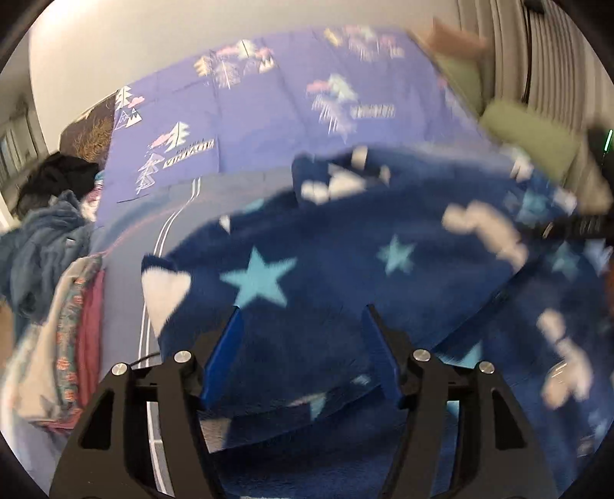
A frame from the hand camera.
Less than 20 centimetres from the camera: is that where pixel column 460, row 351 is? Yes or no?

Yes

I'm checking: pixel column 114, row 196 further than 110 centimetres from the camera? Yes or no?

No

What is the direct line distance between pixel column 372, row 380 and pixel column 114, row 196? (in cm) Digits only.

83.9

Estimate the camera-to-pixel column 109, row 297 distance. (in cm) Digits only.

28.1

